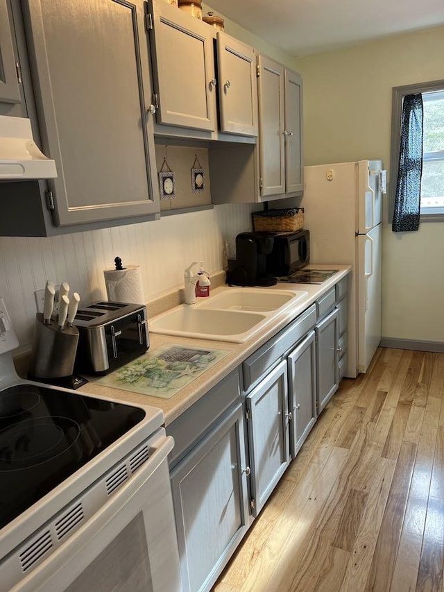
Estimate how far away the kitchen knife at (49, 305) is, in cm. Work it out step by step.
Edge pixels: (50, 282), (47, 323)
True span across the view: about 13.5 cm
Span in pixels = sqrt((50 - 47)^2 + (323 - 282)^2) = 41 px
Focal length: about 450 px
Distance from the camera = focal length * true span / span in pixels = 450 * 13.5 / 41 = 148.2 cm
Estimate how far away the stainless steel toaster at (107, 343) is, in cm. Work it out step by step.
Edge pixels: (78, 338), (149, 338)
True span across the view: about 24.6 cm
Span in pixels = 149 - 78 = 71 px
Distance from the camera = focal length * true span / span in pixels = 450 * 24.6 / 71 = 155.9 cm
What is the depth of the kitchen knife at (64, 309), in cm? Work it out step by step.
Edge pixels: (65, 294), (60, 327)
True span across the view: about 10.6 cm
Span in pixels = sqrt((65 - 60)^2 + (327 - 294)^2) = 33 px
Distance from the camera = focal length * true span / span in pixels = 450 * 10.6 / 33 = 144.5 cm
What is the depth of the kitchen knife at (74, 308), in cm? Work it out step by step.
Edge pixels: (76, 292), (68, 324)
True span across the view: about 10.6 cm
Span in pixels = sqrt((76 - 68)^2 + (324 - 292)^2) = 33 px
Distance from the camera = focal length * true span / span in pixels = 450 * 10.6 / 33 = 144.5 cm
